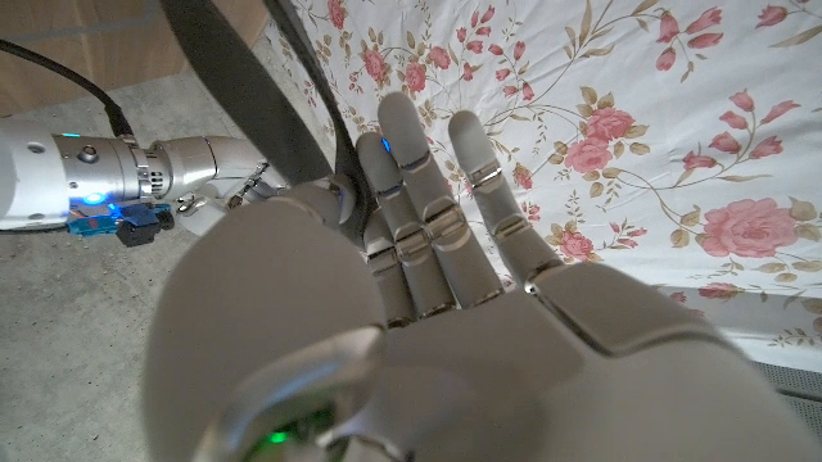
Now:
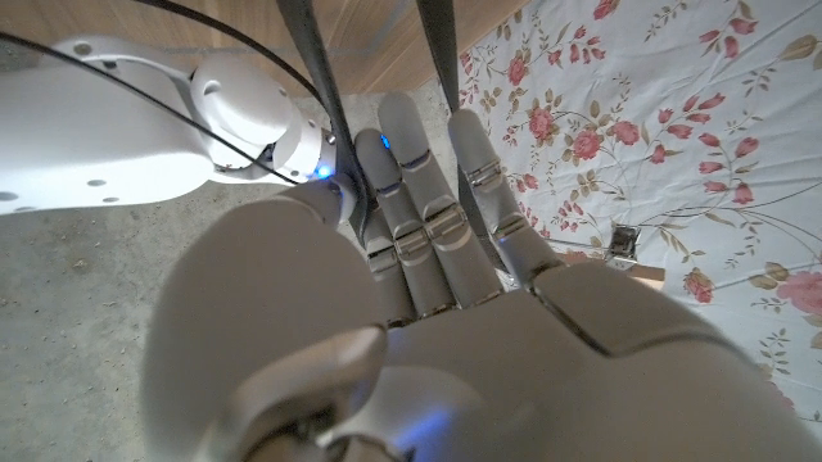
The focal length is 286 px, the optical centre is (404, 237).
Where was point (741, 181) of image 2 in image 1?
[524, 81]
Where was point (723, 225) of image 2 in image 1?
[523, 121]
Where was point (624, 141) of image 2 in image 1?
[441, 66]
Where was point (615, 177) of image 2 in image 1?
[445, 102]
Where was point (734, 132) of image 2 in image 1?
[508, 39]
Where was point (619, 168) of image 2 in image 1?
[446, 93]
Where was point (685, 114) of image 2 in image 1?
[474, 30]
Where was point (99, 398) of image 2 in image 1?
out of view
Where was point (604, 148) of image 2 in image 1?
[429, 76]
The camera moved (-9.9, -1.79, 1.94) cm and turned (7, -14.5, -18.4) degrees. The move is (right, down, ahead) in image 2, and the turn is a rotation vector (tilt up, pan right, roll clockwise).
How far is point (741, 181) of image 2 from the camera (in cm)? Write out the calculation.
Same point in image 1: (524, 81)
Lens distortion: small, but non-square pixels can throw off triangulation
Depth by eye ≈ 37.6 cm
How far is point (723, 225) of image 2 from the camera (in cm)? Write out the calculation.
Same point in image 1: (523, 121)
Lens distortion: small, but non-square pixels can throw off triangulation
Depth by eye ≈ 40.1 cm
